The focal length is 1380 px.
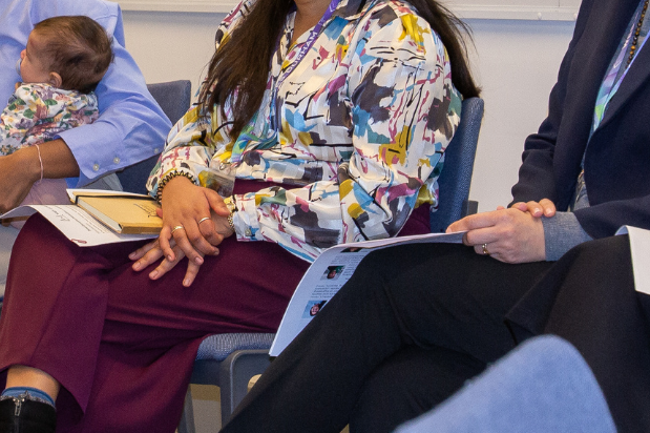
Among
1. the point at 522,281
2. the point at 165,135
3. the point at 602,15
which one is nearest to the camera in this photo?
the point at 522,281

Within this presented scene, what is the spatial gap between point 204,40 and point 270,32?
1.09 m

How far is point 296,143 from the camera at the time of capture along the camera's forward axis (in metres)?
2.43

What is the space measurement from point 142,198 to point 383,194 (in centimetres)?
48

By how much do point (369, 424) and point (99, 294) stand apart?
55 cm

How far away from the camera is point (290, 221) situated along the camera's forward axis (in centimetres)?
229

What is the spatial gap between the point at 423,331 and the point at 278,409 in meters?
0.23

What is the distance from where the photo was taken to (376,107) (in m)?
2.31

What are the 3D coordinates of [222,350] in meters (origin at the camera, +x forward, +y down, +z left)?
(2.31, 0.22, 0.17)

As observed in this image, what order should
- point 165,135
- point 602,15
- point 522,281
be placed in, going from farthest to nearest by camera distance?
point 165,135 → point 602,15 → point 522,281

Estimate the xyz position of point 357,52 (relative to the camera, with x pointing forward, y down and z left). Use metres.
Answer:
(2.37, -0.28, -0.06)

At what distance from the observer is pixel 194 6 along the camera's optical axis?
142 inches

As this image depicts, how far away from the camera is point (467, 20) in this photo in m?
3.15

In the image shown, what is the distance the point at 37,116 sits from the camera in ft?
9.24

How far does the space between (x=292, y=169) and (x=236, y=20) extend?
1.47 feet

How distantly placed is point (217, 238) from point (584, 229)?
62 centimetres

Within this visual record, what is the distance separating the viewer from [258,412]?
1.98 meters

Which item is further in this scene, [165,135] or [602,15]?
[165,135]

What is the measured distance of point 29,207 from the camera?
2352 mm

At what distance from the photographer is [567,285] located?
1801 mm

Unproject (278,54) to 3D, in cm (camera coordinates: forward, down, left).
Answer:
(255, -30, 9)

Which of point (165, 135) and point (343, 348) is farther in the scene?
point (165, 135)
